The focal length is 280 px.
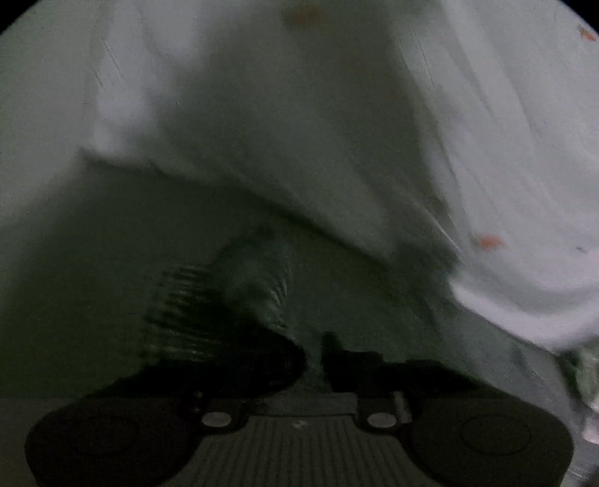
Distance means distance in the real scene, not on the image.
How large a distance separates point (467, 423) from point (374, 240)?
0.447 m

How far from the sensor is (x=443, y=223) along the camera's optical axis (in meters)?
0.443

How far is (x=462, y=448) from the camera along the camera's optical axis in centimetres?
4.4

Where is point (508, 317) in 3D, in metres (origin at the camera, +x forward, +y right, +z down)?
(0.514, 0.495, 0.122)

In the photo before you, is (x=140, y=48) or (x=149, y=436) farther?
(x=140, y=48)

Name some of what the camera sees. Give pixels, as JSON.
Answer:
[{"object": "checked sleeve", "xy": [247, 292]}]

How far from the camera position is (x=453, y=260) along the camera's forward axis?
0.466 m

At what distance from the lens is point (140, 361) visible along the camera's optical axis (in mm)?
205

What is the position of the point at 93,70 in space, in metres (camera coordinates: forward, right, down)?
(0.244, -0.289, -0.276)

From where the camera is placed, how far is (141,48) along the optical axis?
0.287 meters

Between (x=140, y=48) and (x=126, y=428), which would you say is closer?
(x=126, y=428)

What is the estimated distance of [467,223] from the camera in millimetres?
433

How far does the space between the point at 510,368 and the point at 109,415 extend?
0.662 metres

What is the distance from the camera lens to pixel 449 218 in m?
0.437

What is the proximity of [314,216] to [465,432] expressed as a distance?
45.9 centimetres

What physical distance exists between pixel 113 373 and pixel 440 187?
506mm

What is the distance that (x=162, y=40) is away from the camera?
0.956 ft
